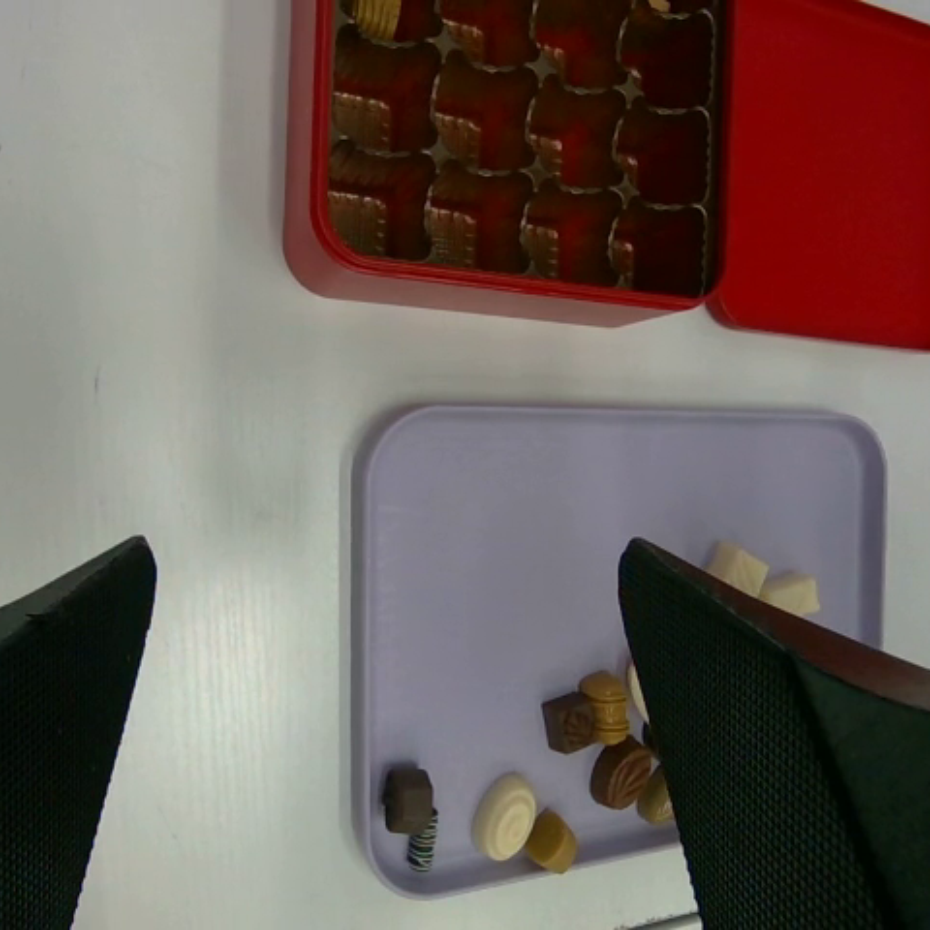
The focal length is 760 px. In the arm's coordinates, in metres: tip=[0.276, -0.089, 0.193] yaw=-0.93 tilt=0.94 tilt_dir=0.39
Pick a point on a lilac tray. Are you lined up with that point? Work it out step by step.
Lilac tray: pixel (498, 514)
Spot straight below the gripper: (248, 522)
Offset right in the image ≈ 0.115 m
Offset up in the image ≈ 0.002 m
Image right, in the arm's axes = (cos(yaw), sin(yaw)) = (cos(-0.93), sin(-0.93)) = (0.598, -0.802)
Image up, in the arm's axes = (-sin(yaw), cos(yaw)) = (0.802, 0.598)
Move = offset right * image right + offset up * image up = 0.115 * (0.598, -0.802) + 0.002 * (0.802, 0.598) = (0.070, -0.091) m
New position = tip + move = (0.276, -0.089) + (0.070, -0.091) = (0.346, -0.180) m
Length of the move = sqrt(0.070^2 + (-0.091)^2) = 0.115 m
Lined up (within 0.02 m)? 0.115 >= 0.02, so no
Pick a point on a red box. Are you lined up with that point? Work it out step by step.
Red box: pixel (847, 115)
Spot straight below the gripper: (248, 522)
Offset right in the image ≈ 0.328 m
Offset up in the image ≈ 0.222 m
Image right, in the arm's axes = (cos(yaw), sin(yaw)) = (cos(-0.93), sin(-0.93)) = (0.598, -0.802)
Image up, in the arm's axes = (-sin(yaw), cos(yaw)) = (0.802, 0.598)
Move = offset right * image right + offset up * image up = 0.328 * (0.598, -0.802) + 0.222 * (0.802, 0.598) = (0.374, -0.130) m
New position = tip + move = (0.276, -0.089) + (0.374, -0.130) = (0.650, -0.219) m
Length of the move = sqrt(0.374^2 + (-0.130)^2) = 0.396 m
Lined up (within 0.02 m)? 0.396 >= 0.02, so no
